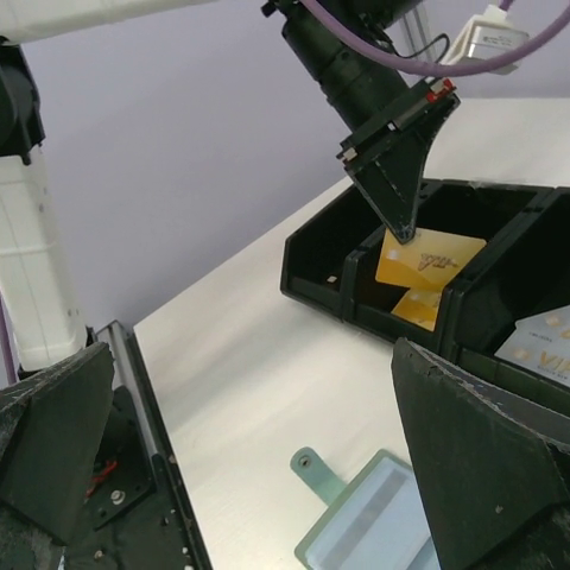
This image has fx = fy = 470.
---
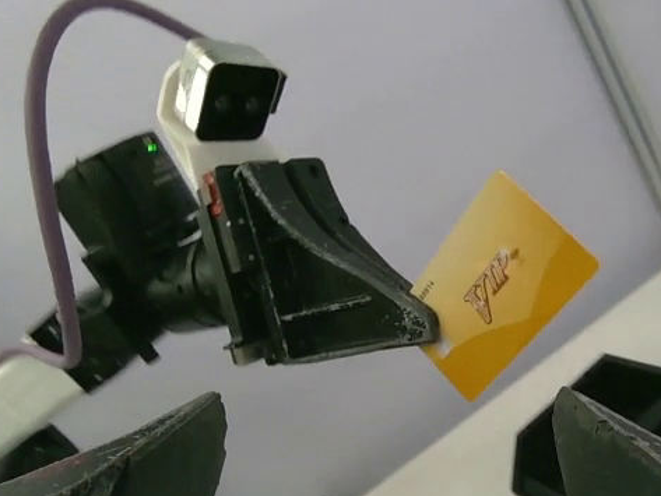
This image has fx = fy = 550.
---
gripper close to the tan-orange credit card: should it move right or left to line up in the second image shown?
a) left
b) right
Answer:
b
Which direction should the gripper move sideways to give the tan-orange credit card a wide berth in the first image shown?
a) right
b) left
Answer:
b
